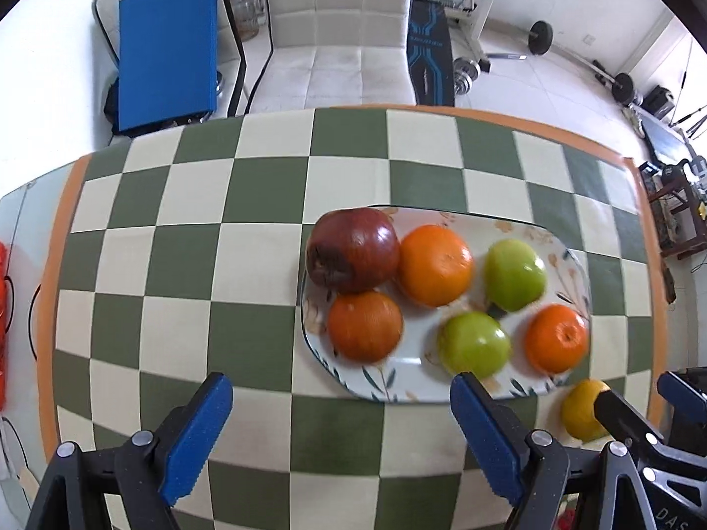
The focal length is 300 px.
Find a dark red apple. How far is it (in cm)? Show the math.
Location: (353, 249)
Opposite edges: (306, 255), (398, 246)
Size in pixels = √((398 − 306)² + (255 − 246)²) = 92 px
Actual size ≈ 6.2 cm
Depth = focal length × actual size / size in pixels = 300 × 6.2 / 92 = 20.2 cm
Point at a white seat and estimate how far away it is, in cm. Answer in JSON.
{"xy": [338, 53], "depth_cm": 68.3}
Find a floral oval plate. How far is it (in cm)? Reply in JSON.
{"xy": [437, 390], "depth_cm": 22.5}
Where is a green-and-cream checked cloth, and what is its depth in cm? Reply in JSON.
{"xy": [219, 271], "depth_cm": 26.5}
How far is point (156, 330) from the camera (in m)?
0.26
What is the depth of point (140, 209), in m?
0.28
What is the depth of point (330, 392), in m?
0.25
